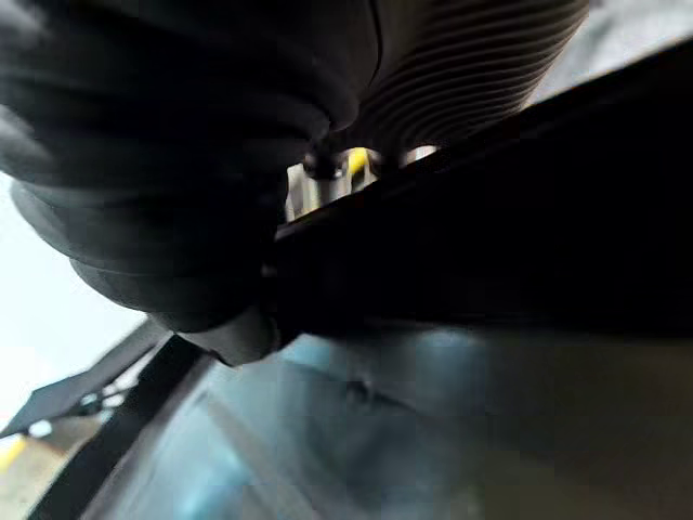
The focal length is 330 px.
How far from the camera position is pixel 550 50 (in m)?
0.074

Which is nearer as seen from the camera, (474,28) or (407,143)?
(474,28)

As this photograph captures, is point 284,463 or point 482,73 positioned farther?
point 284,463

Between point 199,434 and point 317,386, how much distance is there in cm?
6.8

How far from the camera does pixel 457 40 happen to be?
66mm

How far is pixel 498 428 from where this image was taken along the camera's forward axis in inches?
2.73

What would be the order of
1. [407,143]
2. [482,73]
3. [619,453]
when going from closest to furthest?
[619,453] → [482,73] → [407,143]

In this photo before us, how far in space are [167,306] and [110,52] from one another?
4.8 cm

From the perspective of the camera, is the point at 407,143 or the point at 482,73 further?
the point at 407,143

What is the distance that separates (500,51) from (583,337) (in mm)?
62

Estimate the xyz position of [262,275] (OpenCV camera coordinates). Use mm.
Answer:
(-20, 1, 89)

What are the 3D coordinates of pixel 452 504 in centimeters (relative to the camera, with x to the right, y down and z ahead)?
(2.4, 4.7, 6.8)

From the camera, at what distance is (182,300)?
0.071 metres

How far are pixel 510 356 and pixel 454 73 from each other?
65mm

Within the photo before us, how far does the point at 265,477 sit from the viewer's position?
109mm

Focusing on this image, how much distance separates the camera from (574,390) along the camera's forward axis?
0.205ft

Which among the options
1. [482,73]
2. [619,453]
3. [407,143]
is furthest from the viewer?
[407,143]

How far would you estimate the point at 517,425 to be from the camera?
0.067 metres

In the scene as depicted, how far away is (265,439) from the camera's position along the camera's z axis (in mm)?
114

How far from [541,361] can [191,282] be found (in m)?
0.075

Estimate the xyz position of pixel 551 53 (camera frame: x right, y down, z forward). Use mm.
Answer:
(50, -51, 76)

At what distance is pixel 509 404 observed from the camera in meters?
0.069
